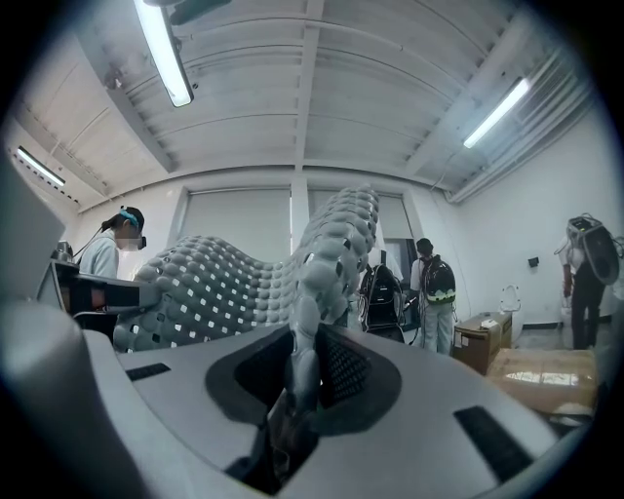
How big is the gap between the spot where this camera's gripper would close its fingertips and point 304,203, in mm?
1706

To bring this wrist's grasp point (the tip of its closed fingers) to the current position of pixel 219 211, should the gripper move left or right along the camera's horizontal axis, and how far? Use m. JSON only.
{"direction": "left", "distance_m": 1.126}

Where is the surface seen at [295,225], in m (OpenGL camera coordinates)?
(-0.154, 0.285, -1.623)

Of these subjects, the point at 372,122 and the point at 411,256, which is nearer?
the point at 372,122

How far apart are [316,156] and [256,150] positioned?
29.15 inches

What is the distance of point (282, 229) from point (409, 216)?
6.196 ft

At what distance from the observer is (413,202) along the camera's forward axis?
74.09 inches

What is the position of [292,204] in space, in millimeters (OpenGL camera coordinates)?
(-197, 554, -1681)

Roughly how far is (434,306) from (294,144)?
228.9 cm

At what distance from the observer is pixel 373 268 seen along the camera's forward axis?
1.063 m

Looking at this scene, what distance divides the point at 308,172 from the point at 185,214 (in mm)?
1718

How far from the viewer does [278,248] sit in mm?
1647

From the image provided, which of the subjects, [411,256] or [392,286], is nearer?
[392,286]

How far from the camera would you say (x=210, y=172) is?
1598mm

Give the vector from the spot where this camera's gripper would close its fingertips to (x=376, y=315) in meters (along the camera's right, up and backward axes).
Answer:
(0.505, -0.423, -0.881)

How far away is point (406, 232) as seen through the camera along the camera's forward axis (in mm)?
1934

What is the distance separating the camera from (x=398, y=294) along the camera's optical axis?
0.951 meters

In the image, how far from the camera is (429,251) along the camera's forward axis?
1191 mm

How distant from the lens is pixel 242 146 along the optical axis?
4.772 feet

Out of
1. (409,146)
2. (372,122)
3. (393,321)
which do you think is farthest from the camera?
(409,146)

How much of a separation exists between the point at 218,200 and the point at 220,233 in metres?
0.487

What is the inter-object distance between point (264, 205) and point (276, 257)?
27.46 inches

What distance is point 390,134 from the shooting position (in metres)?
1.383

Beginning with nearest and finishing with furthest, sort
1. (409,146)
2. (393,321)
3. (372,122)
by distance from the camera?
(393,321)
(372,122)
(409,146)

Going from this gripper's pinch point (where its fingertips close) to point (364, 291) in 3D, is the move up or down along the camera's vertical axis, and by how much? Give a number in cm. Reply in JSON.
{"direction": "down", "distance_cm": 25.6}

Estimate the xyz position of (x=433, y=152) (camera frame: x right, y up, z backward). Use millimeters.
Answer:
(1619, 1294, -1371)
